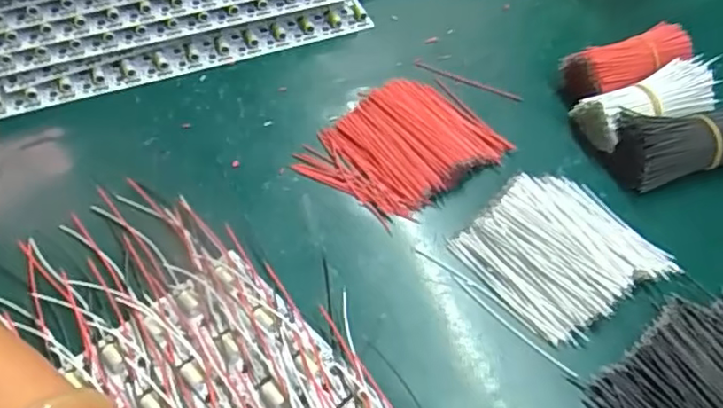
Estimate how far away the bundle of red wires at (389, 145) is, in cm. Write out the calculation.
Edge pixels: (292, 168), (513, 145)
Physical size ≈ 14.6 cm
Size in pixels = √((513 − 292)² + (168 − 145)²) = 222 px
Focal length ≈ 620 px
Distance = focal length × physical size ÷ size in pixels = 620 × 14.6 ÷ 222 = 40.8 cm
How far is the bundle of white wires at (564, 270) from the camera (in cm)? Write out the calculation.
Edge pixels: (498, 196), (613, 312)
Physical size ≈ 9.4 cm
Size in pixels = √((613 − 498)² + (312 − 196)²) = 163 px
Distance = focal length × physical size ÷ size in pixels = 620 × 9.4 ÷ 163 = 35.8 cm
